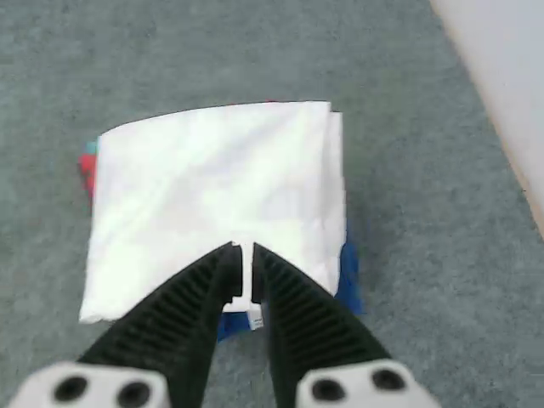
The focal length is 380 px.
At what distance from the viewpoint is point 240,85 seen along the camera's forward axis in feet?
1.220

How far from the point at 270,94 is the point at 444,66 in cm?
19.3

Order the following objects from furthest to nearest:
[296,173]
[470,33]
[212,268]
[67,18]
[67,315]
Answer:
[470,33] → [67,18] → [67,315] → [296,173] → [212,268]

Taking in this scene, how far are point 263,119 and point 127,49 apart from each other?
7.76 inches

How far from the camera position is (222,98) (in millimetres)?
366

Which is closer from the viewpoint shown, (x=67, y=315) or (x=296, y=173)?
(x=296, y=173)

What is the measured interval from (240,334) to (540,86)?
36.8 centimetres

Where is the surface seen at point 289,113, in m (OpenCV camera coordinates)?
(0.014, -0.054, 0.244)

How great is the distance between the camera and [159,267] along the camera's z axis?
8.71 inches

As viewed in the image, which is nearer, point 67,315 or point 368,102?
point 67,315

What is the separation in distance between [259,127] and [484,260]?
0.270m

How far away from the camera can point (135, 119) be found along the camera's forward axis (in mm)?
347

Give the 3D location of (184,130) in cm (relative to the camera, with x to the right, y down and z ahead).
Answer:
(-5.2, -4.3, 24.1)

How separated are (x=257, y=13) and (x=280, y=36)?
0.033m

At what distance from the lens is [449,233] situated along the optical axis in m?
0.372

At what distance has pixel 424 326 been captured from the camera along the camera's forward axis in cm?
34.8

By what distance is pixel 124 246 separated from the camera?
0.737 feet

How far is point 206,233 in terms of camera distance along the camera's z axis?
0.752 ft

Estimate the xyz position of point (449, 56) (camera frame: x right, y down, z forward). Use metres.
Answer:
(0.195, -0.154, 0.418)

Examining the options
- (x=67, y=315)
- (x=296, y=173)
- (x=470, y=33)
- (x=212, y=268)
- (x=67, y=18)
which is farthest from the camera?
(x=470, y=33)

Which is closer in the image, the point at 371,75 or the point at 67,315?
the point at 67,315

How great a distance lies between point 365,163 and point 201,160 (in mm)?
194

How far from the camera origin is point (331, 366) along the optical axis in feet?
0.269
